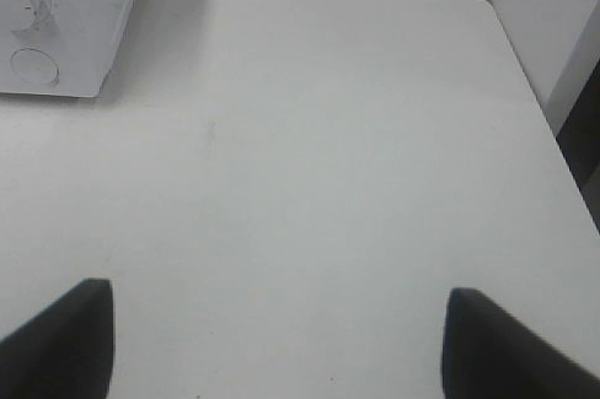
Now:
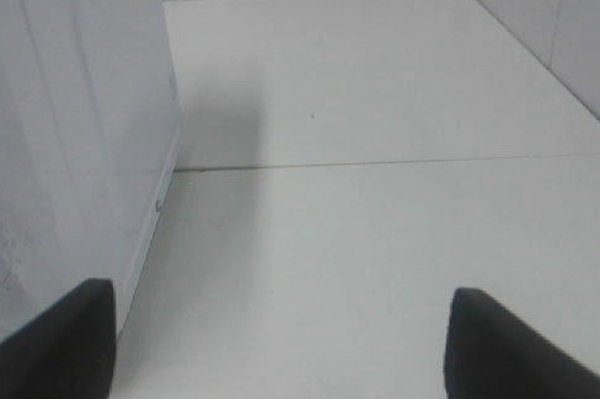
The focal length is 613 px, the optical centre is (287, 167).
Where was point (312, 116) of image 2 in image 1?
out of view
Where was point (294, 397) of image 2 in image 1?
[219, 116]
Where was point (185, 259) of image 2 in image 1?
[152, 34]
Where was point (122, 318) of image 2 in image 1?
[110, 62]
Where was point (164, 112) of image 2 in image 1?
out of view
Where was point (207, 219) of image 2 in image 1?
[168, 9]
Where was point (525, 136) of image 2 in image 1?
out of view
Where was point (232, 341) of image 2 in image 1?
[183, 85]
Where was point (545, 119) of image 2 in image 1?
out of view
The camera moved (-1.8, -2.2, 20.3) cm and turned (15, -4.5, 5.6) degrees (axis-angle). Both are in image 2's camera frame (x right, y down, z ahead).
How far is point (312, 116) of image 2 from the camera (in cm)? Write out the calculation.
Same point in image 1: out of view, so can't triangulate
Depth ≈ 62.3 cm
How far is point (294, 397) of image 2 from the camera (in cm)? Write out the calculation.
Same point in image 1: (219, 116)
Lens distortion: small
Corrected for the turn = (219, 116) rotated by (-15, 4.5, -5.6) degrees = (270, 282)
Shift in y = 282 - 397 = -115 px
Pixels from centre = 282 - 167 = 115 px
Depth = (focal length × move down - pixels from centre × move ahead) / shift = (613 × (-2.2) - 115 × 20.3) / (-115) = (-1348.6 - 2334.5) / (-115) = -3683.1 / (-115) = 32.0 cm
